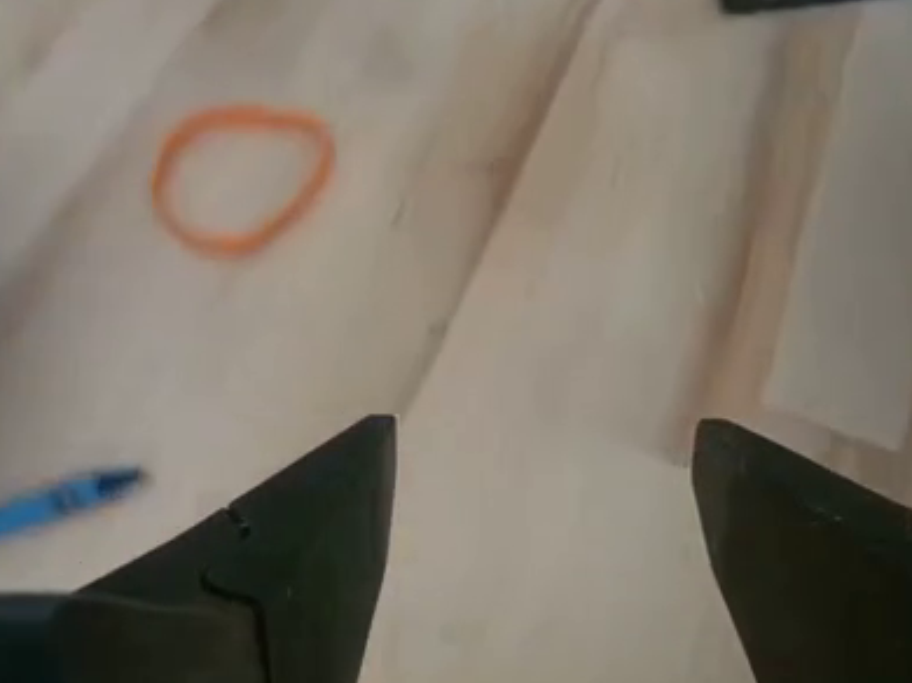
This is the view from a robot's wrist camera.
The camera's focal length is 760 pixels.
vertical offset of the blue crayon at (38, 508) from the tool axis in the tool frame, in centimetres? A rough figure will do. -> down 7 centimetres
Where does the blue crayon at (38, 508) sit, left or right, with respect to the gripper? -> left
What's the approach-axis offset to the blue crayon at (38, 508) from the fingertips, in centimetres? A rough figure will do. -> about 8 centimetres
